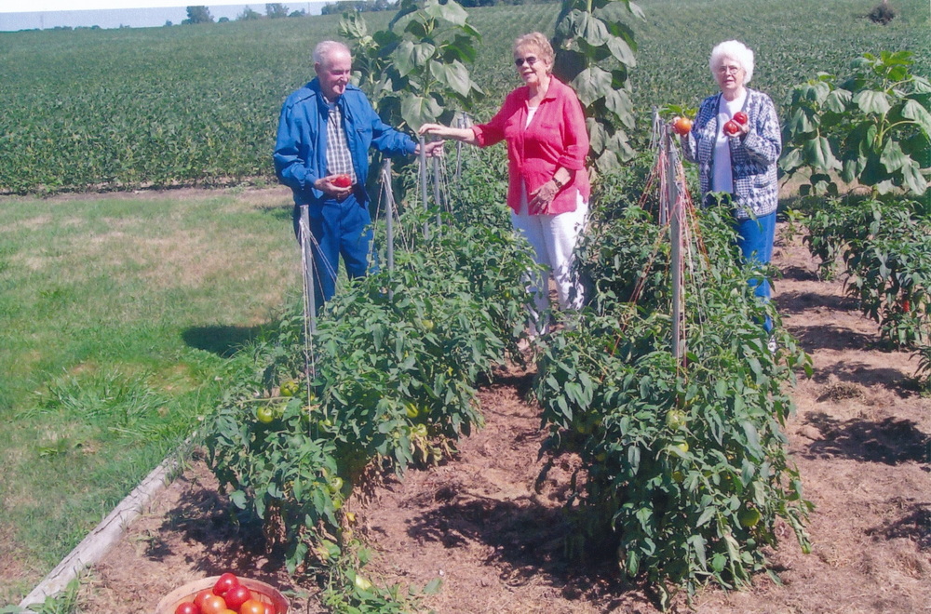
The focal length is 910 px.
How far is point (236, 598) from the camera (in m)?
2.934
